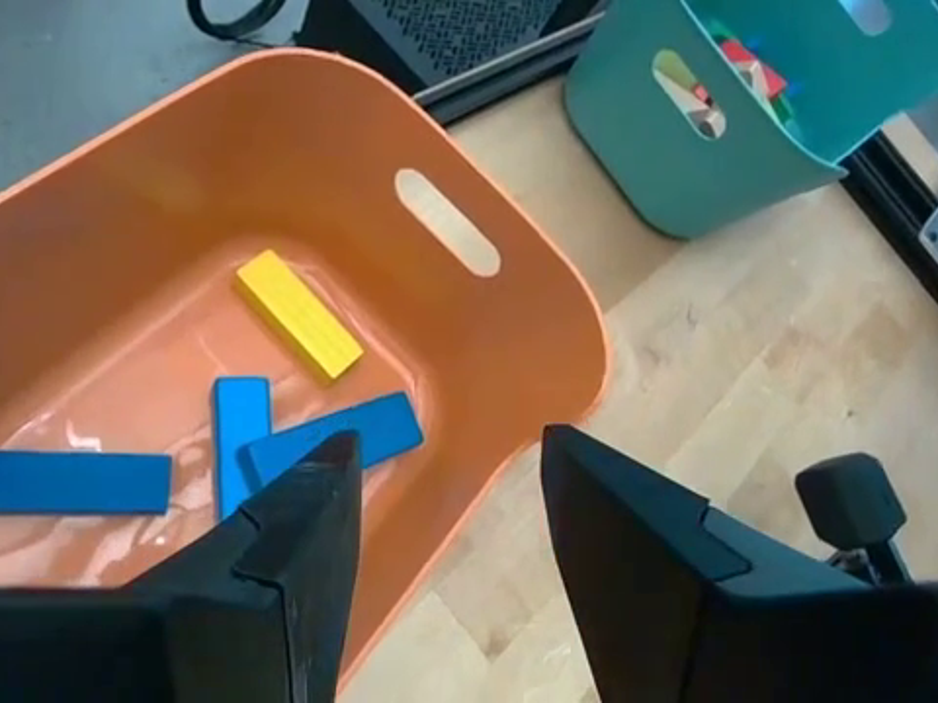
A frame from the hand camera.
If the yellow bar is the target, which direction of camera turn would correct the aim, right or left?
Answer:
left
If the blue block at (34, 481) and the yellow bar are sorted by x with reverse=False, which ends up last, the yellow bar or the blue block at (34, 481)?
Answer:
the yellow bar
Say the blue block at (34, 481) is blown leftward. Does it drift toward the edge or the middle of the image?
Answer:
the edge
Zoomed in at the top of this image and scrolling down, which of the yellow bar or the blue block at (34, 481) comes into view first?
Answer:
the yellow bar
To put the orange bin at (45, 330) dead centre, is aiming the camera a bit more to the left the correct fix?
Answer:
yes
